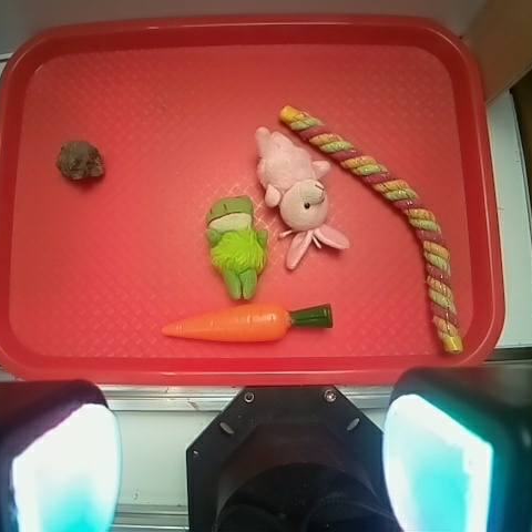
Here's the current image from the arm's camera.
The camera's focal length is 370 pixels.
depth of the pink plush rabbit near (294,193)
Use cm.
The distance from the camera to the pink plush rabbit near (294,193) is 27.0 cm.
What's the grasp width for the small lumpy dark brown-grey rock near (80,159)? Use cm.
The true width of the small lumpy dark brown-grey rock near (80,159) is 3.4 cm.
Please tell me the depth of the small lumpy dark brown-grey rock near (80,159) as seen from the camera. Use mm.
From the lens, the small lumpy dark brown-grey rock near (80,159) is about 279 mm away.
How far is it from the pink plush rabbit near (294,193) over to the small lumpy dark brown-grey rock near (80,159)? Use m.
A string stretched from the pink plush rabbit near (294,193) to the small lumpy dark brown-grey rock near (80,159) would measure 0.167 m.
